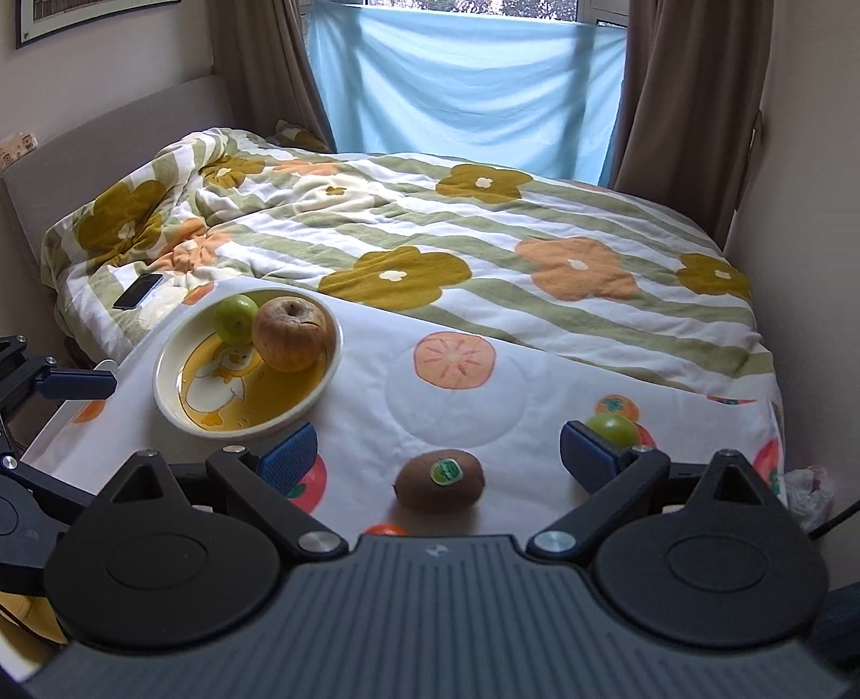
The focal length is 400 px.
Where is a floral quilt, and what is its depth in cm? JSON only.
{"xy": [484, 226], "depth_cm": 97.2}
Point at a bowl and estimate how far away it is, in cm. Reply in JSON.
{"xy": [162, 387], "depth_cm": 31.8}
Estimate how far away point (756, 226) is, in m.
0.95
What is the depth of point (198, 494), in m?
0.08
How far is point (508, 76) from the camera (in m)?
1.28
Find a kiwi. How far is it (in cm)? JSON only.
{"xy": [439, 480], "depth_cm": 26.4}
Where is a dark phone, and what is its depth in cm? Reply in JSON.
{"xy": [137, 291], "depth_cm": 76.7}
